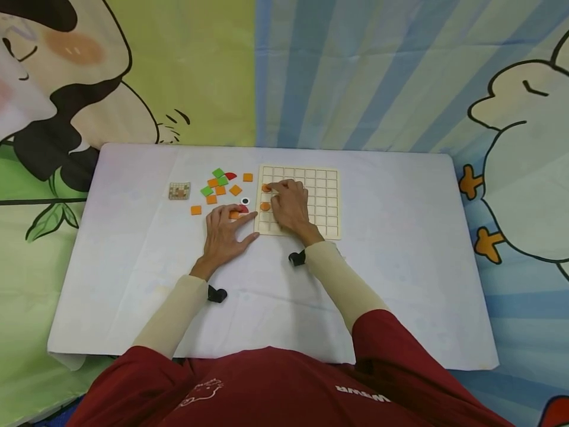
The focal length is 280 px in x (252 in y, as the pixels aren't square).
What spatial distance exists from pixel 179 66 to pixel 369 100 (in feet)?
1.313

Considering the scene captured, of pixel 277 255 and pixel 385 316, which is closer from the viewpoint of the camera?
pixel 385 316

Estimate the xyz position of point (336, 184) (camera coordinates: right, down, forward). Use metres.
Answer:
(0.137, -0.088, 0.768)

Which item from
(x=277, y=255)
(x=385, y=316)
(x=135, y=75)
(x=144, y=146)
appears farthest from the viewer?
(x=144, y=146)

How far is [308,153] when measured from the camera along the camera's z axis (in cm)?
79.8

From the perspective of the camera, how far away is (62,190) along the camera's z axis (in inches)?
24.32

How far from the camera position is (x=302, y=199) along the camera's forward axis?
670 mm

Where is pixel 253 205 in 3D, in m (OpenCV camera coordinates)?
(-0.081, -0.023, 0.726)

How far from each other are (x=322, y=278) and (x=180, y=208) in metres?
0.411

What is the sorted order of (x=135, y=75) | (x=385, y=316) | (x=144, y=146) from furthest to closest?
(x=144, y=146), (x=135, y=75), (x=385, y=316)

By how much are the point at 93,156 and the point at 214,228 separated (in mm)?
413

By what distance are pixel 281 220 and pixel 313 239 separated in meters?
0.099

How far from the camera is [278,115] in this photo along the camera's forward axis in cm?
65.4

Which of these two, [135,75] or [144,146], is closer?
[135,75]

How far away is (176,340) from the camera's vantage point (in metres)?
0.465

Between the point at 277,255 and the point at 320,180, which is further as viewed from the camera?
the point at 320,180

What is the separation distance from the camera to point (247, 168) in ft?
2.496

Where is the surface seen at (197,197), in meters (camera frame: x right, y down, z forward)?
(-0.229, -0.048, 0.716)

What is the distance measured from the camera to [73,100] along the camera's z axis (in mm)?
581

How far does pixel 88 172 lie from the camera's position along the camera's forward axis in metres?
0.690

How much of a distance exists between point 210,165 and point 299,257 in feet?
1.216

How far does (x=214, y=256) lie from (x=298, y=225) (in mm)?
205

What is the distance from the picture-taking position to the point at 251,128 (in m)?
0.698
